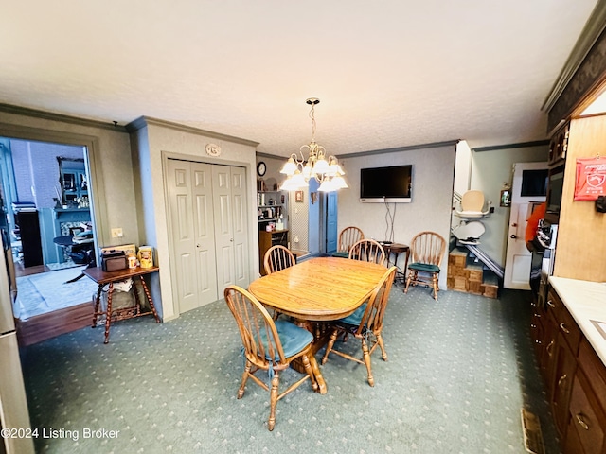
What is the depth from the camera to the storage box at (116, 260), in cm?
288.3
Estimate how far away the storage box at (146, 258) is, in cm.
303.1
